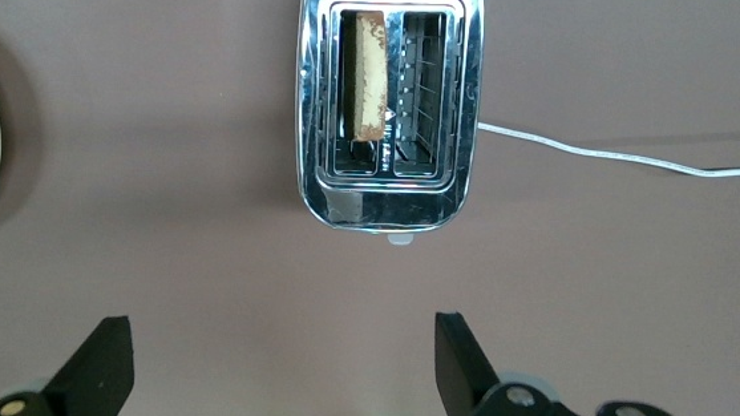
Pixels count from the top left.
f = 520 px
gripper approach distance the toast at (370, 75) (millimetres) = 245
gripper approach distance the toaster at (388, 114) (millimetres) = 281
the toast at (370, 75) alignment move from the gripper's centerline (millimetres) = right: 53, up: 79
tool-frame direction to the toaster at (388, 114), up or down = up
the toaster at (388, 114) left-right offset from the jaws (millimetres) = right: 73
